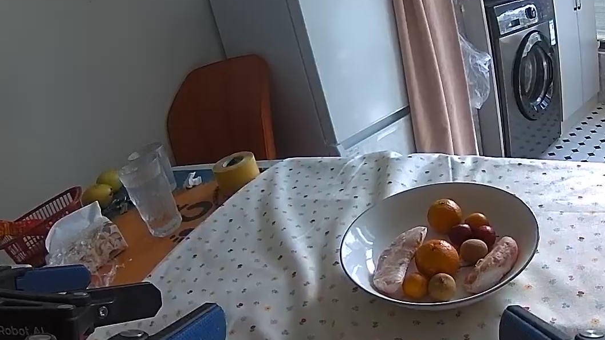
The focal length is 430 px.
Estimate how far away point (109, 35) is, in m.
1.169
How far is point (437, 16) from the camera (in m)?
1.298
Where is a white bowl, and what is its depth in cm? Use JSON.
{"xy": [403, 210], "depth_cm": 50.6}
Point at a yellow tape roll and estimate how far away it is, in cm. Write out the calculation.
Pixel: (238, 169)
Edge pixels: (216, 181), (255, 162)
Size in the image = sqrt((255 - 216)**2 + (181 - 162)**2) = 43 px
True size ~ 7.7 cm
Distance from the camera = focal length * true size / size in the image = 430 * 7.7 / 43 = 77.0 cm
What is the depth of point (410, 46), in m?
1.305
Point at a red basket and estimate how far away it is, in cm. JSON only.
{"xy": [27, 249], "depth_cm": 64.8}
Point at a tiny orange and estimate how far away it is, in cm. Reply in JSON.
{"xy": [416, 283], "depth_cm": 39.2}
